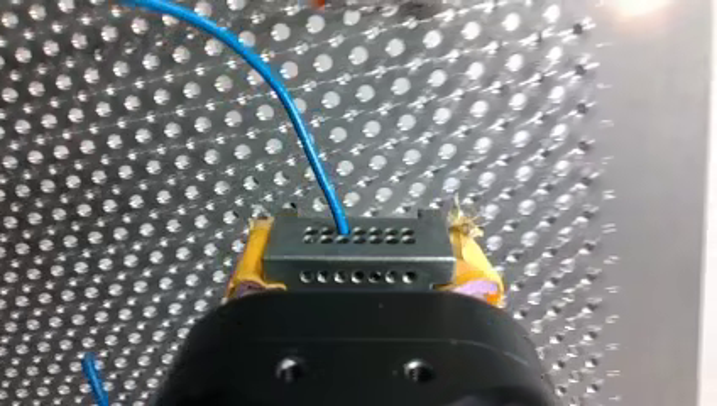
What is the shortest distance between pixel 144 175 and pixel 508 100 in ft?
0.735

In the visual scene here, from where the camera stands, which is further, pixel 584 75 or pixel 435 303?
pixel 584 75

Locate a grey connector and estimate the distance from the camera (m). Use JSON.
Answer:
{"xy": [355, 242], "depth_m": 0.114}

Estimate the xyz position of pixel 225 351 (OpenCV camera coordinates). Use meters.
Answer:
(-0.020, 0.020, 0.076)

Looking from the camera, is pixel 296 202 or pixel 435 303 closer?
pixel 435 303

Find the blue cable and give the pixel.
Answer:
(288, 93)

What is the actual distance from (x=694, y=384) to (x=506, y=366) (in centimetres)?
35.4

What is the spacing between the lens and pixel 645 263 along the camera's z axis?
0.319 m

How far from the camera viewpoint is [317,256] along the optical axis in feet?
0.364

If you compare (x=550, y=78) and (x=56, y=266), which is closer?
(x=550, y=78)

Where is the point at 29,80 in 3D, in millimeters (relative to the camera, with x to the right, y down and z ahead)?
(-203, -84, 312)

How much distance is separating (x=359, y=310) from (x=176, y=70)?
0.258m

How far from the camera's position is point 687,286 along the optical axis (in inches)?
12.65

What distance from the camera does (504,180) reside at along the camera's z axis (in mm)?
303

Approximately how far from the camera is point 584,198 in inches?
12.22

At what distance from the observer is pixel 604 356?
13.69 inches

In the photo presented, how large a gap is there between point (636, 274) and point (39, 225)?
394 millimetres

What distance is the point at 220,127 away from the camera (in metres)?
0.304

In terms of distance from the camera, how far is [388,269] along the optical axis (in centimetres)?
11.1
